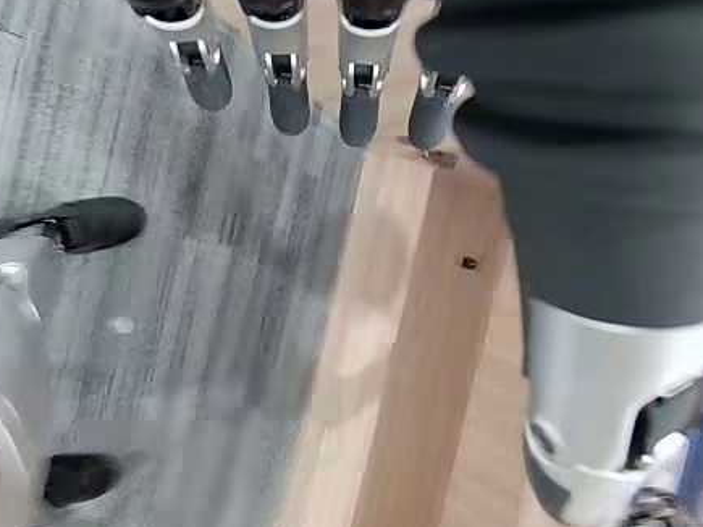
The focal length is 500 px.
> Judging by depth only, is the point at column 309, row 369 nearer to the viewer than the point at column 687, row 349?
no
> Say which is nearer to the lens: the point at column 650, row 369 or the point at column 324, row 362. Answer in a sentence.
I'd say the point at column 650, row 369.
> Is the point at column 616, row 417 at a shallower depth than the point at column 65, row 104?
yes
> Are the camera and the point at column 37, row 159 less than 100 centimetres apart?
yes
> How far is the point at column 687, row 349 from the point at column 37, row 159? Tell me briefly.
About 65.3 centimetres apart.
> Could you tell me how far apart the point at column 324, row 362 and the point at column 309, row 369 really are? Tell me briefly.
Approximately 3.0 centimetres.
